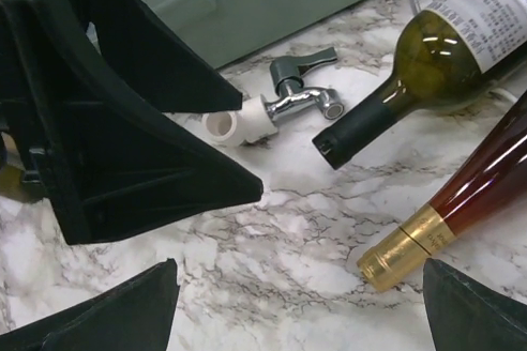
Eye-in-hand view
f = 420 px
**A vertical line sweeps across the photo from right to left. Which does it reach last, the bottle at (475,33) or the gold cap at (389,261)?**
The gold cap.

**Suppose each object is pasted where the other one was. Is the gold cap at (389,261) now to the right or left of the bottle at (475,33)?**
Right.

